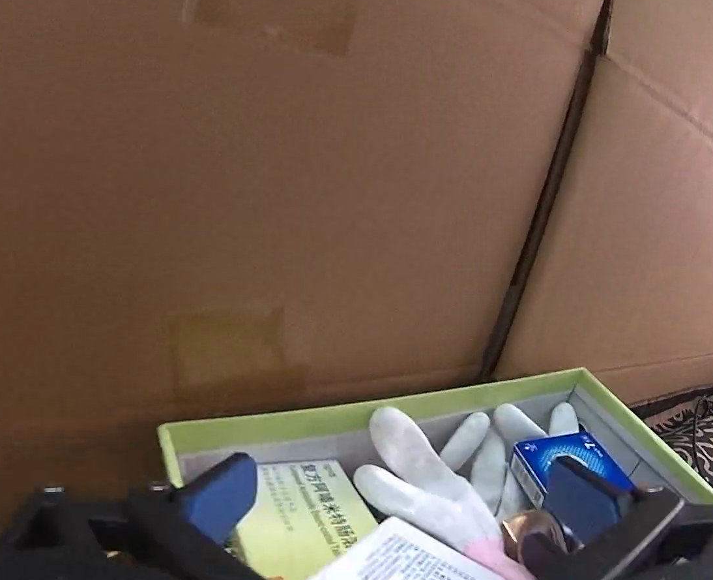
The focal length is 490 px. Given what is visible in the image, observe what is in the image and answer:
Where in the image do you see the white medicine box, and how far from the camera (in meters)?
[399,561], 0.162 meters

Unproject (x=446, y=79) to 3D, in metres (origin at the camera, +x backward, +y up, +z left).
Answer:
(-0.199, 0.094, -0.037)

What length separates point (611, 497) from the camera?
8.8 cm

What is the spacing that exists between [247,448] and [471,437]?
128 mm

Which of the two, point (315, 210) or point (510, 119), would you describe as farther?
point (510, 119)

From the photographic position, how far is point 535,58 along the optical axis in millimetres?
211

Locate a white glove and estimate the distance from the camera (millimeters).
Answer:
(419,473), 227 millimeters

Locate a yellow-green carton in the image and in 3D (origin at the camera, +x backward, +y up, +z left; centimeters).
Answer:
[302,505], at (-20.5, -9.7, 2.6)

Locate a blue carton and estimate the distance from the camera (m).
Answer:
[539,453], 0.253 m

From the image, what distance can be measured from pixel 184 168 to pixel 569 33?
0.199m

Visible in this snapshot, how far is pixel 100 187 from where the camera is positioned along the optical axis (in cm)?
15.8

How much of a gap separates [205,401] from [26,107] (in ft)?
0.500

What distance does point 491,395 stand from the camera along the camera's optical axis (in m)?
0.275

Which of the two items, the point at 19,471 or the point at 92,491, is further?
the point at 92,491

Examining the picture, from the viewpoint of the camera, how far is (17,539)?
0.220 ft

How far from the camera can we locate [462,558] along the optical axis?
0.169 metres

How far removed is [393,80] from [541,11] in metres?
0.090

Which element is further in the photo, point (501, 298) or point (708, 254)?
point (708, 254)

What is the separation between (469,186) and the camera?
232 mm

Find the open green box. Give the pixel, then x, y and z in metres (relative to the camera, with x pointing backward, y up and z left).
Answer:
[367,404], at (-0.239, -0.057, -0.005)

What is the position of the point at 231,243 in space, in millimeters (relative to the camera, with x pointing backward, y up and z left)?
(-192, 20, 51)

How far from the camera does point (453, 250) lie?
24.6 cm
